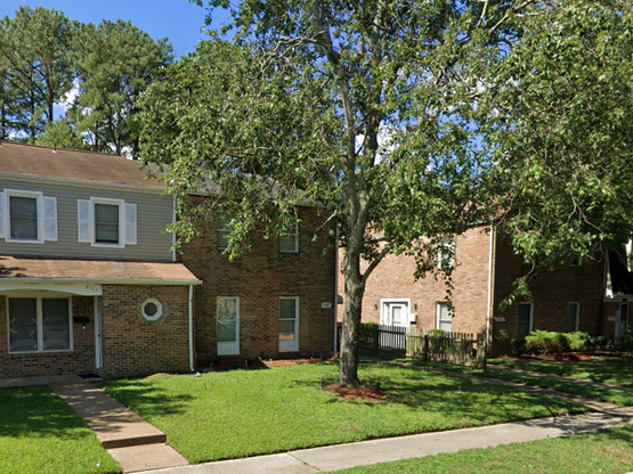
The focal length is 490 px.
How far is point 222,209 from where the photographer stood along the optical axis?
515 inches

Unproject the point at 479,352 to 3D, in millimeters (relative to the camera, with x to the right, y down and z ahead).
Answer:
(5694, 4041, 17000)

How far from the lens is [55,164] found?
15.3 meters

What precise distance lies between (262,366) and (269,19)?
10.1 meters

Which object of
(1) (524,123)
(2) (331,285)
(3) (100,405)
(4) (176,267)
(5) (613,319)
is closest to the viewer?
(1) (524,123)

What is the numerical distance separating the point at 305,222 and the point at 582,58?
10771mm

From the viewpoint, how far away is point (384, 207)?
36.9 ft

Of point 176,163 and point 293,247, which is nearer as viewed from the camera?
point 176,163

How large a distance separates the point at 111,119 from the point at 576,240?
31.5 meters

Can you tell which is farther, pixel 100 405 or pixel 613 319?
pixel 613 319

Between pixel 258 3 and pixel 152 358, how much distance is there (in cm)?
974

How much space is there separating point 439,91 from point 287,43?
4.24 m

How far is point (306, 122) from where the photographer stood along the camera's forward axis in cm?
1059

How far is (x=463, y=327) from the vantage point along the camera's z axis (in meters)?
19.4

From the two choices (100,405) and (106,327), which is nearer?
(100,405)

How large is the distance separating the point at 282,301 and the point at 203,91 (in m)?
8.26

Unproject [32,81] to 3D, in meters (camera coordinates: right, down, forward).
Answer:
(-19.73, -10.83, 34.86)

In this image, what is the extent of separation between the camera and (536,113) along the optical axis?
8.54 m

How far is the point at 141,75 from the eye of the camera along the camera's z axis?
33.2 meters

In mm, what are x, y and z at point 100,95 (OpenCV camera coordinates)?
(-13688, -9026, 31730)

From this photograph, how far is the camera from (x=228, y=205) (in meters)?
12.6

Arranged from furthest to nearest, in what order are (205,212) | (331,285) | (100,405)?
(331,285) → (205,212) → (100,405)

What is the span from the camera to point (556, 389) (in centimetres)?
1317
